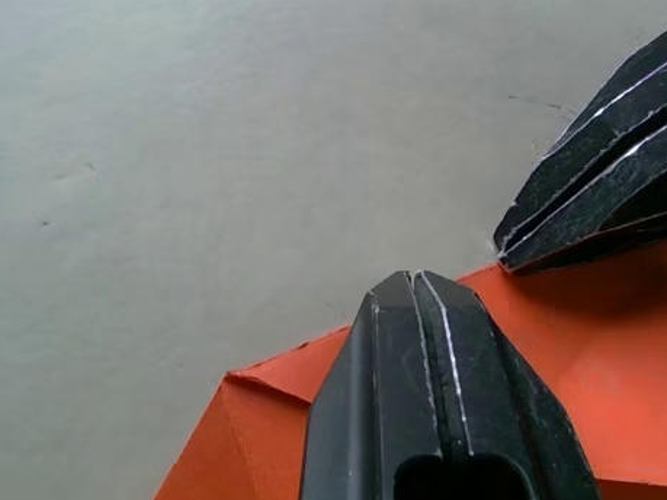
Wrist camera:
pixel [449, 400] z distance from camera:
0.062 meters.
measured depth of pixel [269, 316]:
0.103 meters.
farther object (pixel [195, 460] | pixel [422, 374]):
Pixel [195, 460].
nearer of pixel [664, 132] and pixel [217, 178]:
Pixel [664, 132].
